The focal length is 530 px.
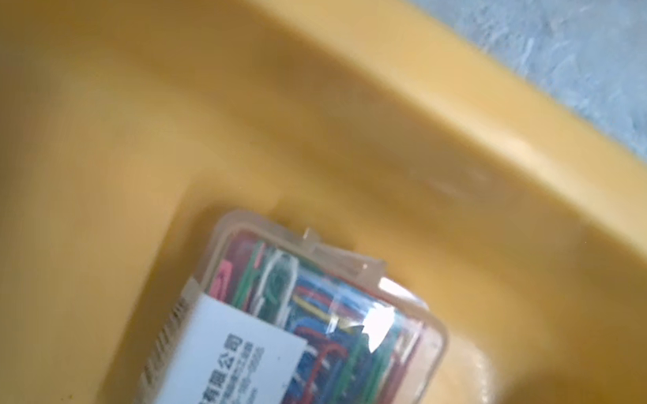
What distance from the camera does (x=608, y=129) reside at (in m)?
0.130

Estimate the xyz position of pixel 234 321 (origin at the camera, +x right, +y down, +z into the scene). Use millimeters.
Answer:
(-17, 21, 95)

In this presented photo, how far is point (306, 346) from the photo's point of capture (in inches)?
3.90

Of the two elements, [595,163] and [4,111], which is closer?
[595,163]

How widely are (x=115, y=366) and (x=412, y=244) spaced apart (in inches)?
2.78

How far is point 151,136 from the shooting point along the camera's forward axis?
0.110 meters

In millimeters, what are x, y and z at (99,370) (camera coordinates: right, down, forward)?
(-51, 36, 113)

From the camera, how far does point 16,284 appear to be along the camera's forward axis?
0.109 meters

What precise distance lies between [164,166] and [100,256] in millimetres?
23

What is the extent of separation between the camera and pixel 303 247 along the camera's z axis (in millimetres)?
103

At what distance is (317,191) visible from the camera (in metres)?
0.113

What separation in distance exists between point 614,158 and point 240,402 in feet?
0.231

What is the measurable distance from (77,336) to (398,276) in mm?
73

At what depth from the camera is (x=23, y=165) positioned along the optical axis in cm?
10.7

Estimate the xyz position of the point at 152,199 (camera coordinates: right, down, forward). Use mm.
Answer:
(-37, 0, 112)

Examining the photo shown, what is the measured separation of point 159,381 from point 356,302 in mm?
40

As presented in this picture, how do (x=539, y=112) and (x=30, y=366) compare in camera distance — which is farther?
(x=30, y=366)

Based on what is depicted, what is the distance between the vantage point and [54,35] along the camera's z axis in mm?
104

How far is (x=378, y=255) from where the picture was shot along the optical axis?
0.384 ft
